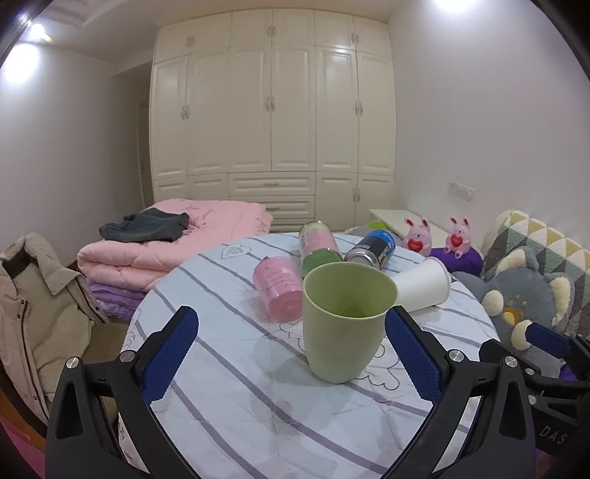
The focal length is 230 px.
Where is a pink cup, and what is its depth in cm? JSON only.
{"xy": [277, 282], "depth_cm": 27.3}
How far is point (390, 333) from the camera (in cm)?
10.2
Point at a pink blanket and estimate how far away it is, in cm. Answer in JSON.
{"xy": [136, 266], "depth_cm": 80.9}
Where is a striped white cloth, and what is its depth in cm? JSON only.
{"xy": [244, 408], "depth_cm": 15.8}
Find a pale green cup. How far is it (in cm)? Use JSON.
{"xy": [347, 298], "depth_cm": 21.7}
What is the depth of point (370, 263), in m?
0.330
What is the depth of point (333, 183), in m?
2.020
